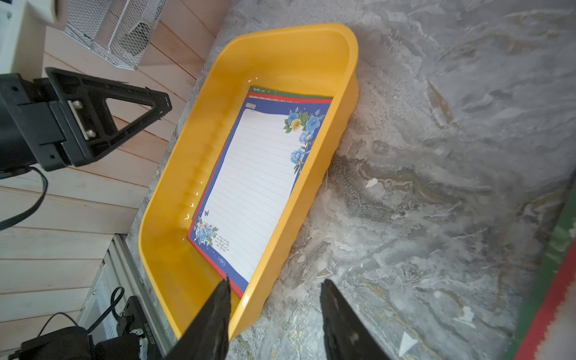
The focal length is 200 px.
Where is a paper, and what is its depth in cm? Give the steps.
Position in the image: (273, 135)
Edge pixels: (213, 266), (290, 97)
Apparent size = √((290 − 213)² + (266 − 97)²) = 186 px
Real size ≈ 26.1 cm
Depth = focal length × real size ÷ apparent size = 200 × 26.1 ÷ 186 = 28.1 cm
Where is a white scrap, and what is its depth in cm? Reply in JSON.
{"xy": [409, 341], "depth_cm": 16.3}
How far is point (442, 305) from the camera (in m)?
0.158
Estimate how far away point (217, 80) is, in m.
0.333
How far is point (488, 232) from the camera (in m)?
0.154
